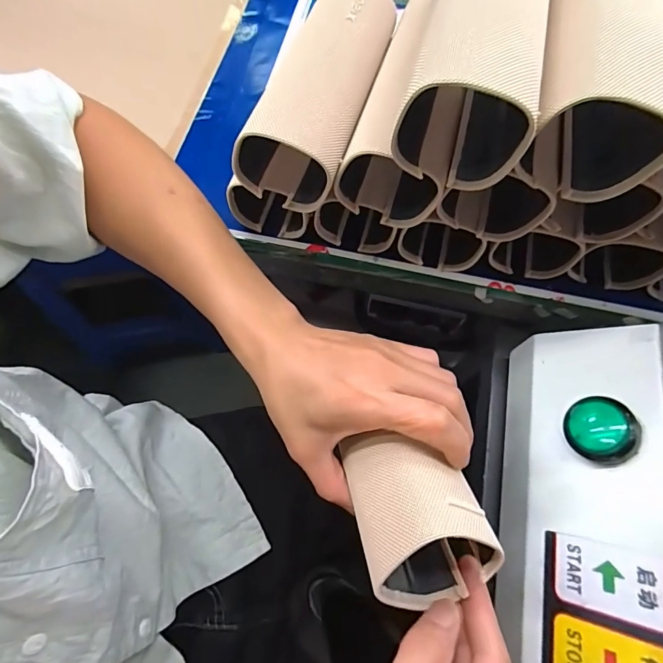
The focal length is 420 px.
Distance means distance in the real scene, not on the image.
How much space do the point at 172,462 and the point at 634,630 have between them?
0.407m

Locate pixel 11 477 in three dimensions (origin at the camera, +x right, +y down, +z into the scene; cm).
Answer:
(-17.2, 7.7, 23.5)

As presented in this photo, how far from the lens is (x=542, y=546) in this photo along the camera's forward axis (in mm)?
299

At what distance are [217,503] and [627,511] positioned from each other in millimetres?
360

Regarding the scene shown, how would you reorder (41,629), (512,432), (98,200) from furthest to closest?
1. (512,432)
2. (98,200)
3. (41,629)

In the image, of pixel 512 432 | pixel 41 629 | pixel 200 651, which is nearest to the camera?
pixel 41 629

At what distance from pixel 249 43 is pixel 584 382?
478 mm

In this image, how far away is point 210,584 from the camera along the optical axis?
0.427 meters

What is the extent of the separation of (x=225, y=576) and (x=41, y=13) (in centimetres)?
70.6

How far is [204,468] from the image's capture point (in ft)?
1.529

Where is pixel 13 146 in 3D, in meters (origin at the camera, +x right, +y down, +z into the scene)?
(-0.191, -0.112, 0.249)

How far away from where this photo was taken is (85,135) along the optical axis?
0.986 feet

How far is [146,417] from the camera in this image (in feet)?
1.545

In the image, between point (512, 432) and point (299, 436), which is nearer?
point (299, 436)

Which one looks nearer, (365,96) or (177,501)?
(365,96)

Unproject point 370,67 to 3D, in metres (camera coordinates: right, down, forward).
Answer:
(0.030, -0.205, 0.312)

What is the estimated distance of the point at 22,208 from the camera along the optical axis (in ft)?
0.905

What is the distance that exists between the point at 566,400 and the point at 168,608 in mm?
397

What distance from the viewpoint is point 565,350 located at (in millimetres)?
338

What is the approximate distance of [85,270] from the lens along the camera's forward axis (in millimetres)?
727

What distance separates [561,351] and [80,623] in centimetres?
38.4

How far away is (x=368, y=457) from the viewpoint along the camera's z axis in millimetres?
273

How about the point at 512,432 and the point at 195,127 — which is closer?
the point at 512,432
